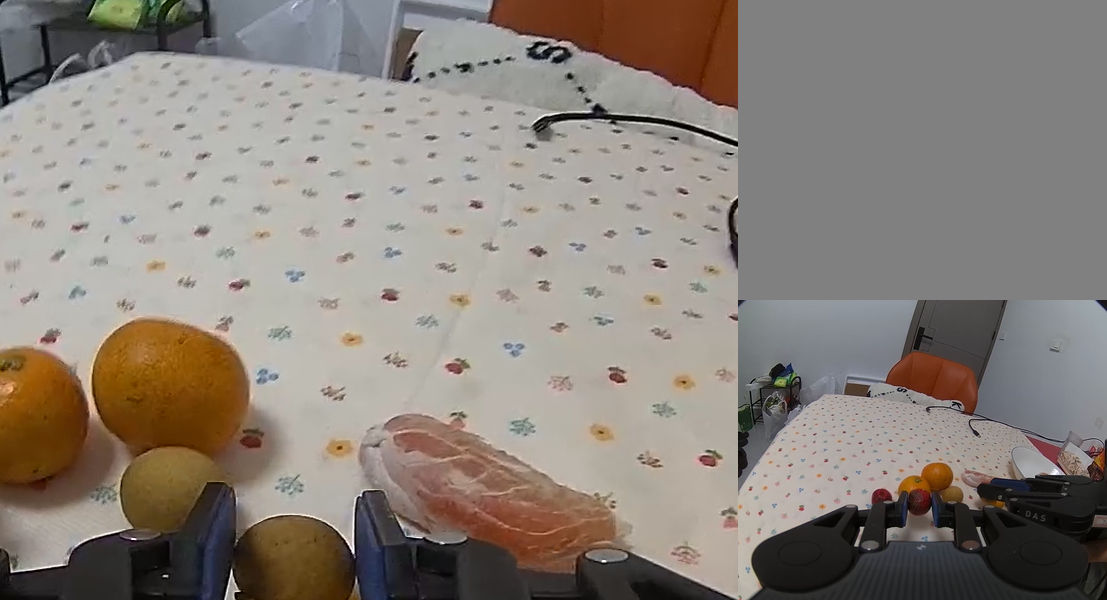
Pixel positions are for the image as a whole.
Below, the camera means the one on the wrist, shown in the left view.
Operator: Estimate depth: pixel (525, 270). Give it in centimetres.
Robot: 30.0 cm
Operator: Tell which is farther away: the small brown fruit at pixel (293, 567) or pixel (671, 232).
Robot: Pixel (671, 232)
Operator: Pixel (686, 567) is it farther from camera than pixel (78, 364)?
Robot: Nope
